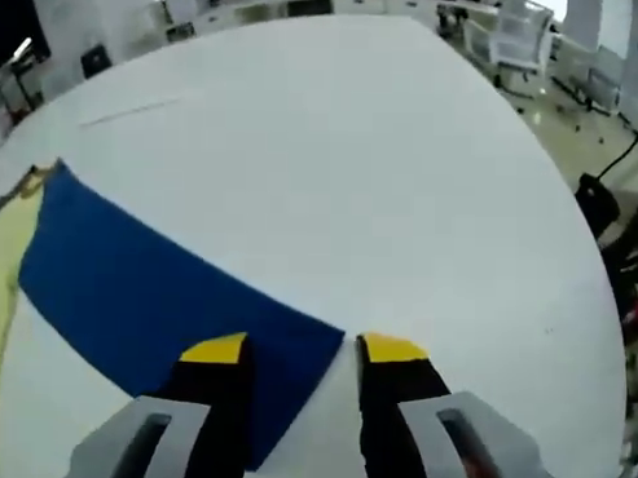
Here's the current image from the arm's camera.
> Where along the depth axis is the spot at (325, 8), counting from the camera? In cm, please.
219.3
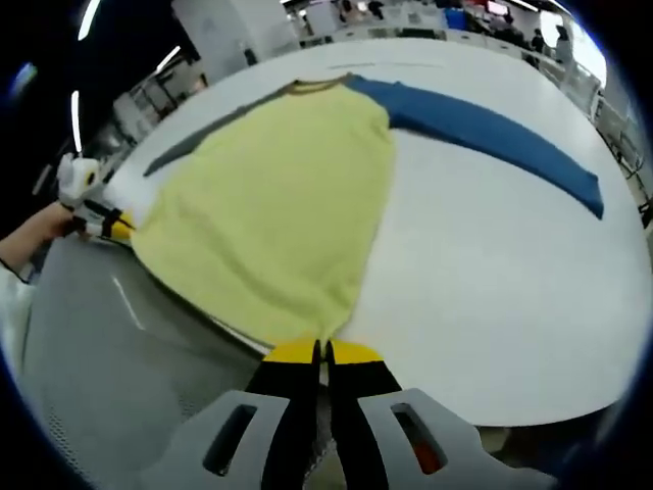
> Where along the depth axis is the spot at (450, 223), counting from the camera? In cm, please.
13.3
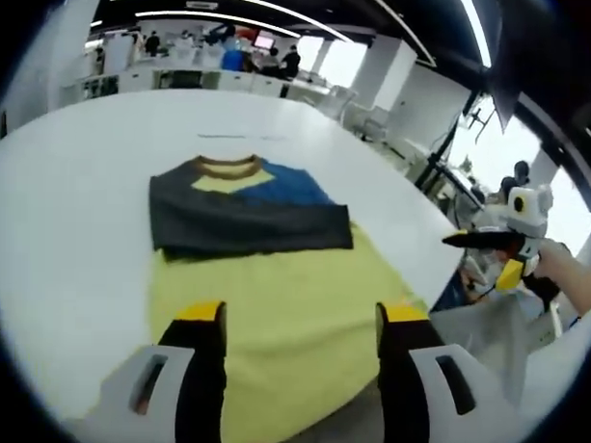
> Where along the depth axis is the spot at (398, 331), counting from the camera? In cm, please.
7.3
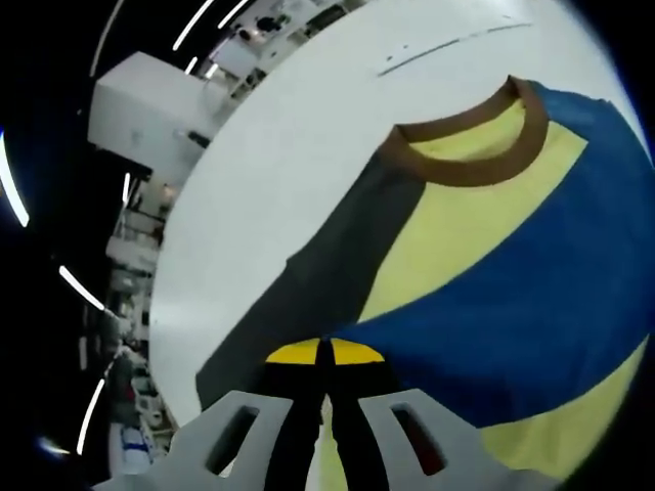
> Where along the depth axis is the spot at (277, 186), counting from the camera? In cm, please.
26.6
